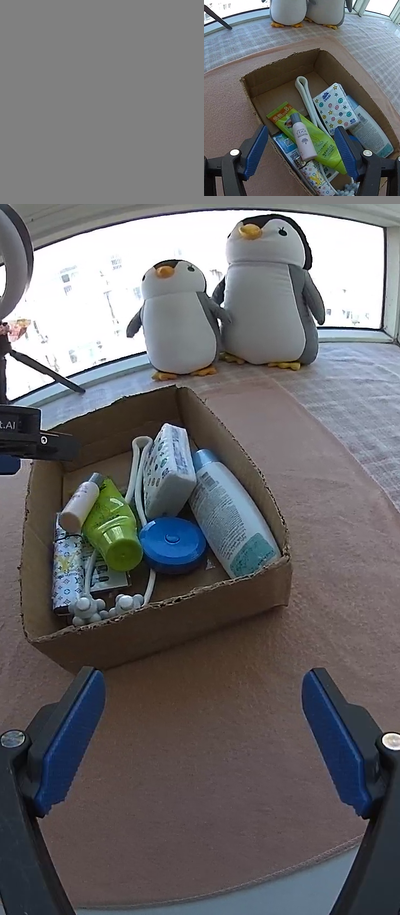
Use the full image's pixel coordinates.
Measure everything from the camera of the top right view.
Operator: How wide is the grey cap seen at [302, 138], so I know how far to open the claw?
Robot: 0.9 inches
Operator: Please compute the straight-line distance between the grey cap seen at [302, 138] and the patterned case seen at [319, 182].
Robot: 3.1 inches
Operator: Next, the distance between the open cardboard box seen at [279, 67] and the green tube seen at [321, 142].
Robot: 5.9 inches
Operator: Looking at this photo, what's the depth of the green tube seen at [321, 142]?
Robot: 7.5 inches
